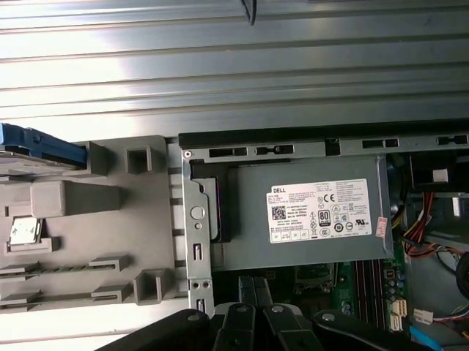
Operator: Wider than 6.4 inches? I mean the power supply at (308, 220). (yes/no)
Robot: No.
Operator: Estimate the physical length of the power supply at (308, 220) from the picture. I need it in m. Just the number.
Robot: 0.120
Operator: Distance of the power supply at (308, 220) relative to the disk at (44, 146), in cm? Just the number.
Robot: 23.5
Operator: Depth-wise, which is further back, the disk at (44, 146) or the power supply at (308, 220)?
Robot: disk
